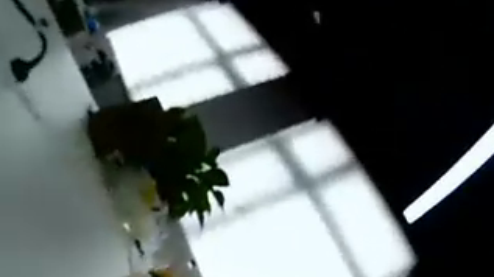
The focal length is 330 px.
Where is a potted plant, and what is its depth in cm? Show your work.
Location: (148, 137)
Edges: (112, 107), (224, 199)
Apparent size = √((224 - 112)² + (199 - 107)²) = 145 px
Real size ≈ 47.6 cm
Distance from the camera = focal length · real size / apparent size = 330 · 47.6 / 145 = 108.3 cm
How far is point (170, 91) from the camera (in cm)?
346.1
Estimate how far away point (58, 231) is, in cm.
38.0
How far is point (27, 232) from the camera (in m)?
0.286
